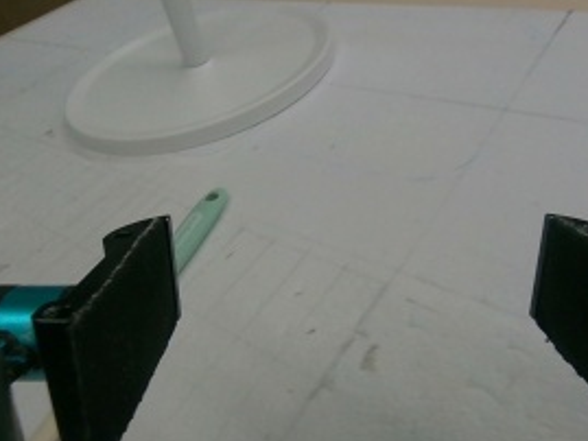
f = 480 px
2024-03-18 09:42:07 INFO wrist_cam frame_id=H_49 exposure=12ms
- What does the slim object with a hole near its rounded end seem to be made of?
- It seems to be made of plastic.
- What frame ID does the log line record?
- H_49
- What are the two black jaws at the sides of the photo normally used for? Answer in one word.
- Gripping
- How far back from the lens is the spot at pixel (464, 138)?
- 9.6 inches
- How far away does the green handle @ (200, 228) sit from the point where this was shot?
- 9.2 inches
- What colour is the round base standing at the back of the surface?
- White
